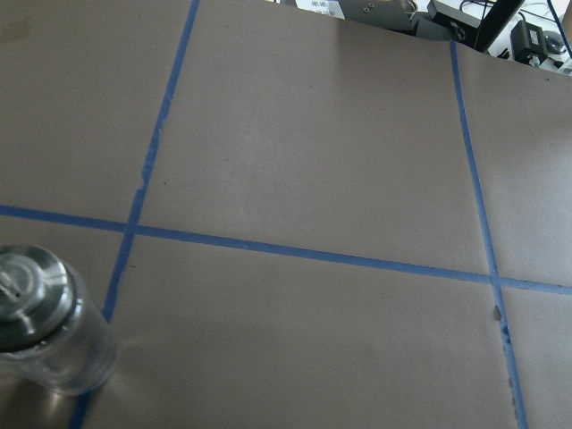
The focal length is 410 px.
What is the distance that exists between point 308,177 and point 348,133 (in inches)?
3.64

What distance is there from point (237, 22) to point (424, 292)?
17.08 inches

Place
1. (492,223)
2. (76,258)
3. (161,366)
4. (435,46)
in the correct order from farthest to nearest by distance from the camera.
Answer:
(435,46) > (492,223) > (76,258) > (161,366)

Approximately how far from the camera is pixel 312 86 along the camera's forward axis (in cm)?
55.3

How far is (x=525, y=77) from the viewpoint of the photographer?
678 mm

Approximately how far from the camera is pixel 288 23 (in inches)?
23.68

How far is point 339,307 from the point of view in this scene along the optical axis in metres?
0.416

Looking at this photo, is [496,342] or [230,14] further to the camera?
[230,14]

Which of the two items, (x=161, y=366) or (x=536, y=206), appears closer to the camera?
(x=161, y=366)

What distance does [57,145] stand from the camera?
0.427 metres

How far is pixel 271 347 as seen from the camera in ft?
1.253

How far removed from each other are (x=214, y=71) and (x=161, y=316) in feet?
1.025

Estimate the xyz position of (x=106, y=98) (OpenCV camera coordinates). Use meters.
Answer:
(-0.204, -0.129, 0.467)

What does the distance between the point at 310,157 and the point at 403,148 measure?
0.433 ft

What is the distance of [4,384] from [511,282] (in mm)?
509

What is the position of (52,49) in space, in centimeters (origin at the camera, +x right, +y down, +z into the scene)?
(-27.4, -19.1, 48.1)

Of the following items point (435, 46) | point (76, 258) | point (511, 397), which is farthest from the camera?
point (435, 46)

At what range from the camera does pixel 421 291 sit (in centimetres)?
44.6

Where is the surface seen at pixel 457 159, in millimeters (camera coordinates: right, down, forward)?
(227, -72, 552)

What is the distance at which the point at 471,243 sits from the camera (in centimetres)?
49.2

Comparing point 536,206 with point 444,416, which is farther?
point 536,206

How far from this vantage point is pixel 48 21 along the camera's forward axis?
0.500 m
